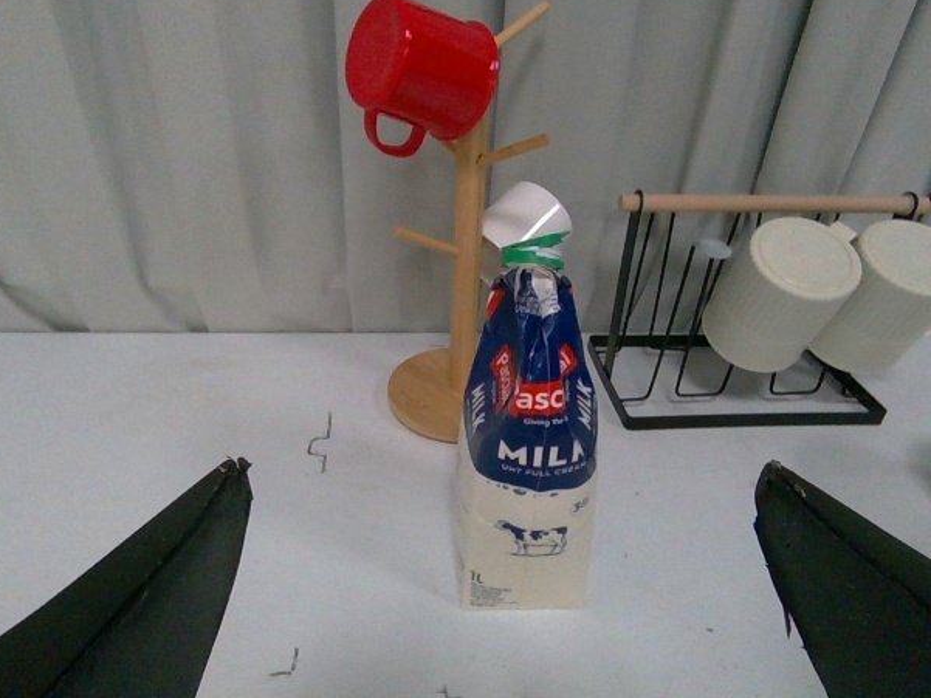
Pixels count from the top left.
Query: hand lined up w/ the cup at (423, 67) to within 2 inches? Yes or no?
Result: Yes.
Query: Moving forward 7 inches along where it's aimed, does the hand stay short of the cup at (423, 67)? Yes or no?
Result: Yes.
